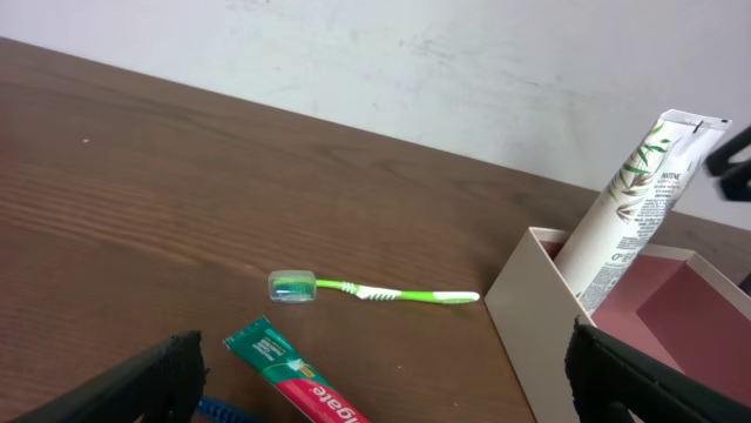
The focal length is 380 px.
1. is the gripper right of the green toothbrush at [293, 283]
Yes.
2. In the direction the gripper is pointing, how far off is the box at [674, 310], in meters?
About 0.218 m.
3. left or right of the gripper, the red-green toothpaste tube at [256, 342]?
Left.
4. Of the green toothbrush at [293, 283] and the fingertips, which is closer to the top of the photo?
The green toothbrush at [293, 283].
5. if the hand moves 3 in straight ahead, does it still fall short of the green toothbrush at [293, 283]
Yes.
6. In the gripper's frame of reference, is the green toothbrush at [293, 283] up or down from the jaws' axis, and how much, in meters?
Down: 0.114 m.
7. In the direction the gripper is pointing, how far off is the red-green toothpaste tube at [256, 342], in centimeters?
About 12.2 cm.
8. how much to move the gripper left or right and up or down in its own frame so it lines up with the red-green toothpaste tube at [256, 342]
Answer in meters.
Left: 0.083 m and down: 0.120 m.
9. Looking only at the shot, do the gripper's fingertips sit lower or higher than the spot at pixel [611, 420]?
Higher.
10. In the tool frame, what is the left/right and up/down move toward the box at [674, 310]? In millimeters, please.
Right: 288 mm and down: 175 mm.
